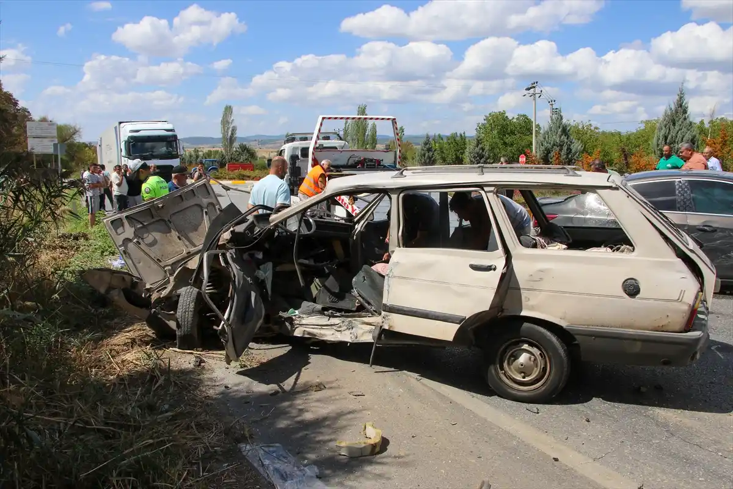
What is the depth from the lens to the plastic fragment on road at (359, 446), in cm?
363.7
